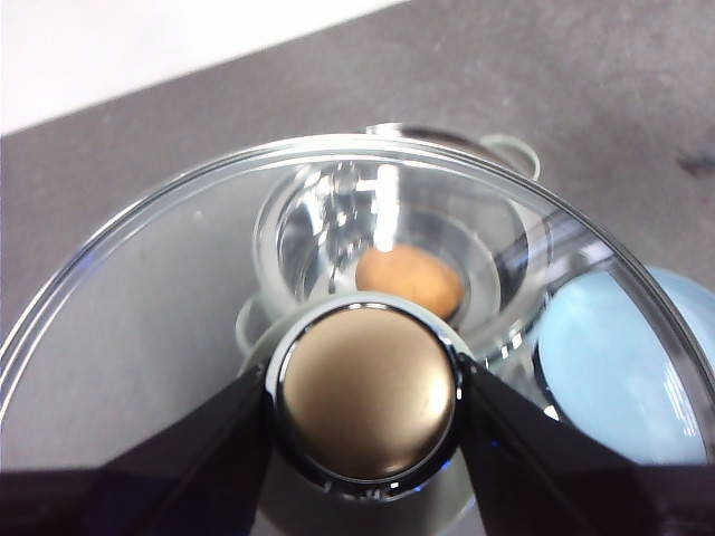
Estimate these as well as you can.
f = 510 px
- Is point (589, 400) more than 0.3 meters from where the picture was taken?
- yes
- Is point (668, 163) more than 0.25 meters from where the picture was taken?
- yes
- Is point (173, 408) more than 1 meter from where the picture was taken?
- no
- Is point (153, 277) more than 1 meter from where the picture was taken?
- no
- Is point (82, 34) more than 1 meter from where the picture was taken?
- no
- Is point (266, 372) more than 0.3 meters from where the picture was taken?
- no
